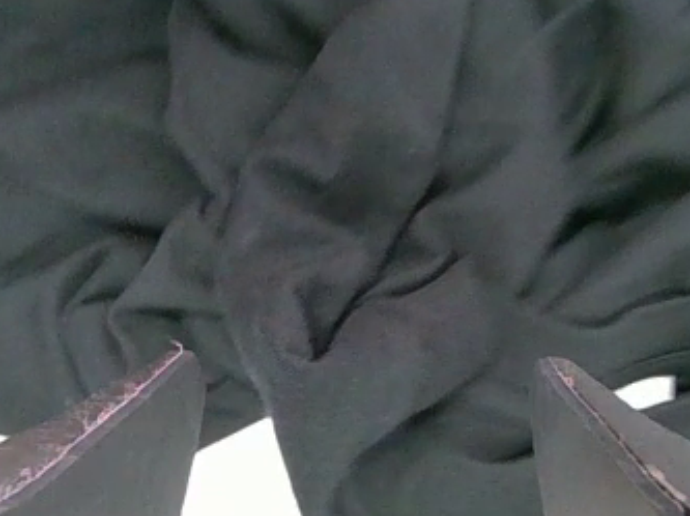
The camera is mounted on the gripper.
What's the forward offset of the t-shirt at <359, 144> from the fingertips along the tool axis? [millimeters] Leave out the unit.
66
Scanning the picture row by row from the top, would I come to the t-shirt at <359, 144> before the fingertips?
yes
